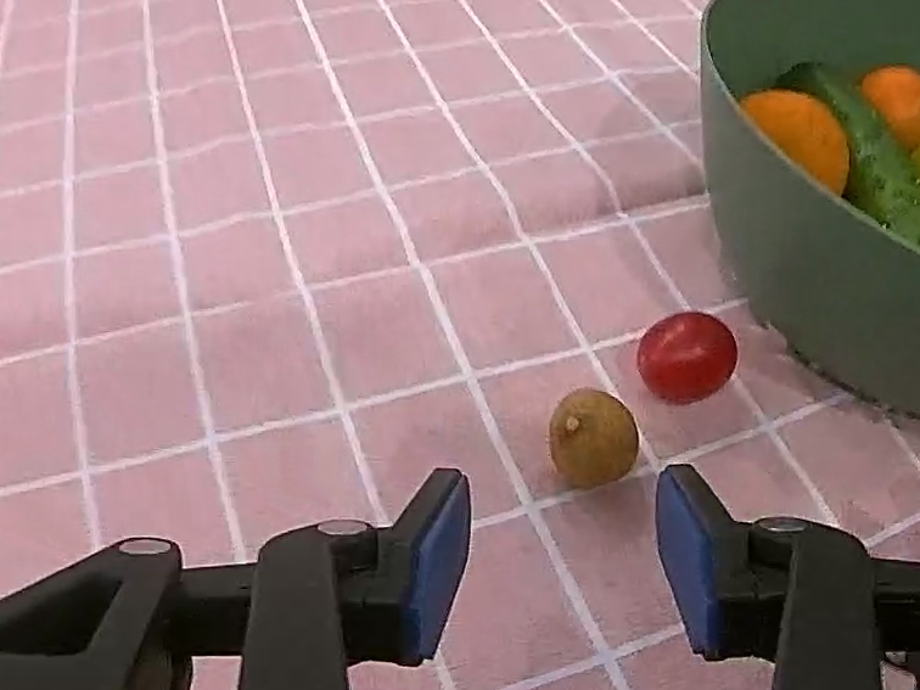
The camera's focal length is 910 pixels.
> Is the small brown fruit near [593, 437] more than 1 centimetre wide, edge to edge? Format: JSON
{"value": true}
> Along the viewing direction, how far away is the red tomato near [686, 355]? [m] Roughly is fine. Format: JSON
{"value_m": 0.26}
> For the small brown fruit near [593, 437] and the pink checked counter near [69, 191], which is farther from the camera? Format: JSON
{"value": "pink checked counter"}
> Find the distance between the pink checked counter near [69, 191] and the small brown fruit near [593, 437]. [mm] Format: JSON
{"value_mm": 219}
